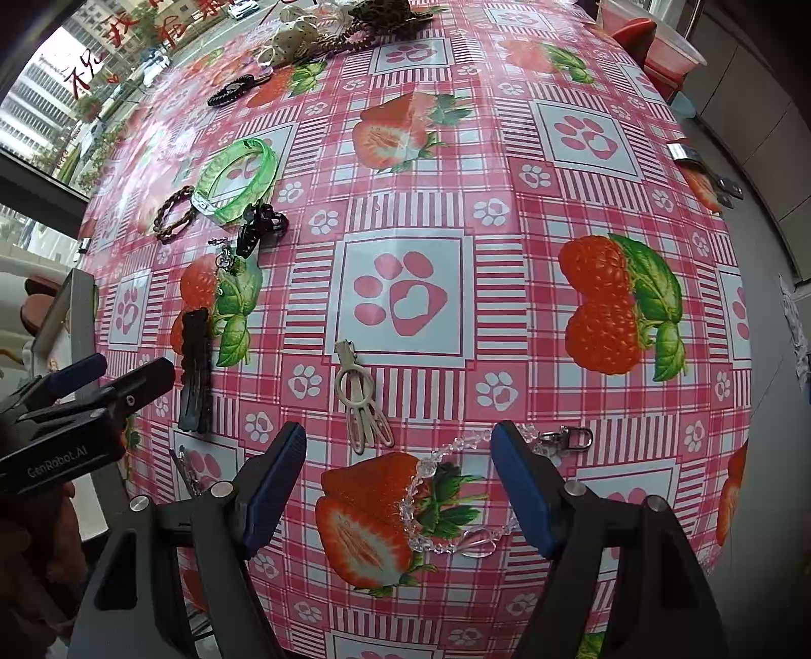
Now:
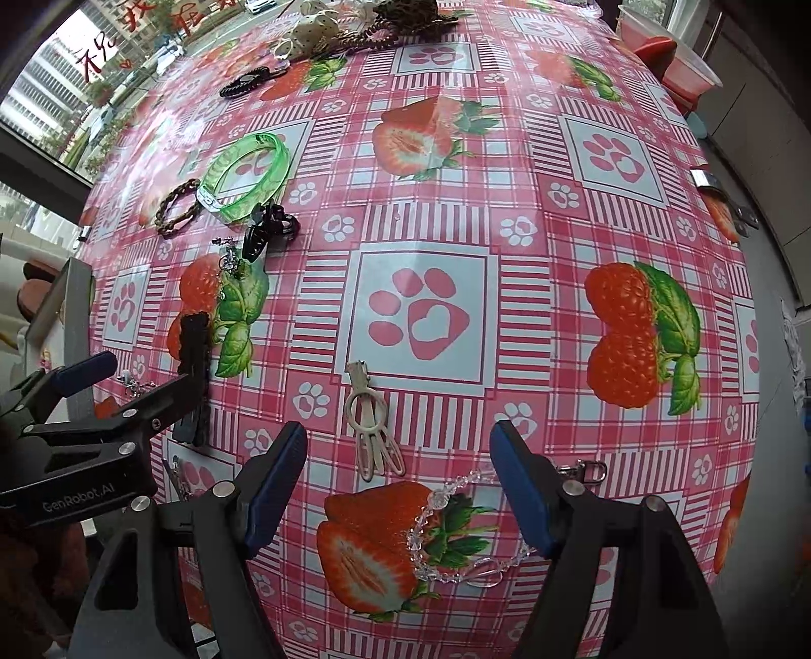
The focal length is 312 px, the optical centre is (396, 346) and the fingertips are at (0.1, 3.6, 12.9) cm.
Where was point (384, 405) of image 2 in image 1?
[371, 380]
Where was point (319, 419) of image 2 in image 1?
[312, 398]
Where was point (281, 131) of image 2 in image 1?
[267, 136]
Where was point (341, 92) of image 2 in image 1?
[322, 94]
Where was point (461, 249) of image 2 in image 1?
[437, 232]
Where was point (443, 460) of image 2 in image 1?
[429, 430]
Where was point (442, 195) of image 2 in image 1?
[418, 184]
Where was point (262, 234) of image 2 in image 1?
[254, 232]
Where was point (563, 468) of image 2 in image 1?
[546, 433]
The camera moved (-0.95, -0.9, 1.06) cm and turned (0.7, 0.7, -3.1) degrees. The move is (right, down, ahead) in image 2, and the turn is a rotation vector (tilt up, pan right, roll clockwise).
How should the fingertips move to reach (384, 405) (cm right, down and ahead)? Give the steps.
Same point in image 1: (371, 380)
Lens distortion: small
With the camera's turn undone = (371, 380) rotated by (-0.7, -0.7, 3.1) degrees = (365, 382)
Shift in y = 382 − 405 = -23 px
Pixels from centre = 382 − 346 = 36 px
Depth = (focal length × move down − pixels from centre × move ahead) / shift = (312 × (-0.9) − 36 × 1.06) / (-23) = (-280.8 − 38.16) / (-23) = -318.96 / (-23) = 13.9 cm
Right of the camera = (x − centre x) × depth / focal length = (384 − 396) × 13.9 / 312 = -0.5 cm
Down from the camera = (y − centre y) × depth / focal length = (405 − 346) × 13.9 / 312 = 2.6 cm
Offset = (right, down, depth) − fingertips = (-0.5, 2.6, 13.9) − (0.1, 3.6, 12.9) = (-0.6, -1.0, 1.0) cm
Would the fingertips close on that exact spot? maybe
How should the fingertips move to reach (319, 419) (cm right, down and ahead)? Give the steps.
Same point in image 1: (312, 398)
Lens distortion: small
With the camera's turn undone = (312, 398) rotated by (-0.7, -0.7, 3.1) degrees = (305, 397)
Shift in y = 397 − 419 = -22 px
Pixels from centre = 397 − 346 = 51 px
Depth = (focal length × move down − pixels from centre × move ahead) / shift = (312 × (-0.9) − 51 × 1.06) / (-22) = (-280.8 − 54.06) / (-22) = -334.86 / (-22) = 15.2 cm
Right of the camera ≈ -3.9 cm
Down from the camera ≈ 3.7 cm
Offset = (right, down, depth) − fingertips = (-3.9, 3.7, 15.2) − (0.1, 3.6, 12.9) = (-4.0, 0.1, 2.3) cm
Would the fingertips close on that exact spot? no
